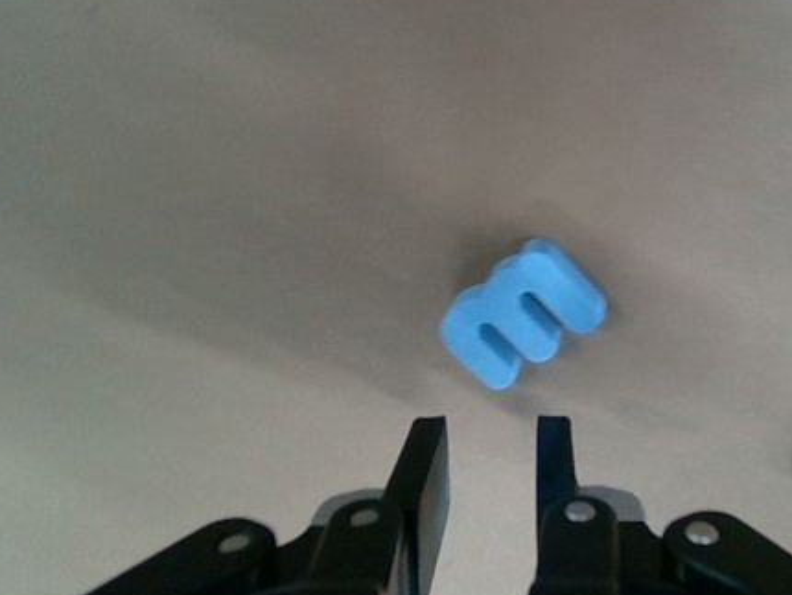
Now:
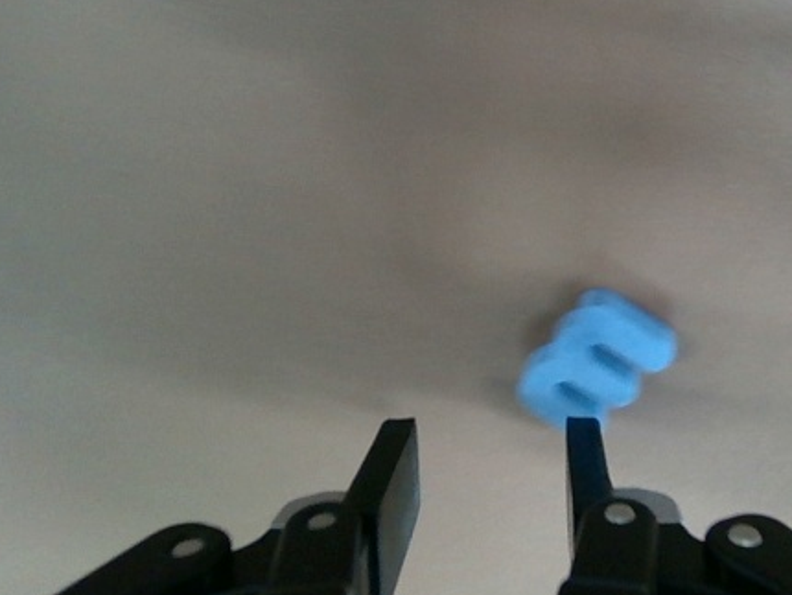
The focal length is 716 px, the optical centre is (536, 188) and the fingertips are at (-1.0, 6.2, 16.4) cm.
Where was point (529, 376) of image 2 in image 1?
[457, 312]
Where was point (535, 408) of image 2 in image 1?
[457, 346]
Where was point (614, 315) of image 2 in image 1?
[553, 267]
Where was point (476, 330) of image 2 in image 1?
[412, 256]
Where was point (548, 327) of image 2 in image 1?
[485, 267]
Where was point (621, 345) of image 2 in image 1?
[553, 298]
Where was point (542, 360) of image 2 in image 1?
[473, 298]
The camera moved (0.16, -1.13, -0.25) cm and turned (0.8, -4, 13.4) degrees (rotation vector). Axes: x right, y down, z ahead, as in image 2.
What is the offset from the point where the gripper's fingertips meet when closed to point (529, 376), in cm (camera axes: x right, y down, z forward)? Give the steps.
In image 1: (457, 312)
Lens distortion: small
Without the rotation = (457, 312) rotated by (-0.8, 4, -13.4) degrees = (539, 331)
Disparity in y = 331 − 376 = -45 px
Pixels from centre = 331 − 188 = 143 px
Depth = (focal length × move down − pixels from centre × move ahead) / disparity = (716 × (-1.13) − 143 × (-0.25)) / (-45) = (-809.08 − (-35.75)) / (-45) = -773.33 / (-45) = 17.2 cm
Right of the camera = (x − centre x) × depth / focal length = (529 − 536) × 17.2 / 716 = -0.2 cm
Down from the camera = (y − centre y) × depth / focal length = (376 − 188) × 17.2 / 716 = 4.5 cm
Offset = (right, down, depth) − fingertips = (-0.2, 4.5, 17.2) − (-1.0, 6.2, 16.4) = (0.8, -1.7, 0.8) cm
Is that point where the fingertips would close? maybe
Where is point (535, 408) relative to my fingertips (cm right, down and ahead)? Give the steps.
In image 1: (457, 346)
Lens distortion: small
Without the rotation = (457, 346) rotated by (-0.8, 4, -13.4) degrees = (547, 364)
Disparity in y = 364 − 408 = -44 px
Pixels from centre = 364 − 188 = 176 px
Depth = (focal length × move down − pixels from centre × move ahead) / disparity = (716 × (-1.13) − 176 × (-0.25)) / (-44) = (-809.08 − (-44)) / (-44) = -765.08 / (-44) = 17.4 cm
Right of the camera = (x − centre x) × depth / focal length = (535 − 536) × 17.4 / 716 = 0.0 cm
Down from the camera = (y − centre y) × depth / focal length = (408 − 188) × 17.4 / 716 = 5.3 cm
Offset = (right, down, depth) − fingertips = (0.0, 5.3, 17.4) − (-1.0, 6.2, 16.4) = (1.0, -0.9, 1.0) cm
Is that point where the fingertips would close? maybe
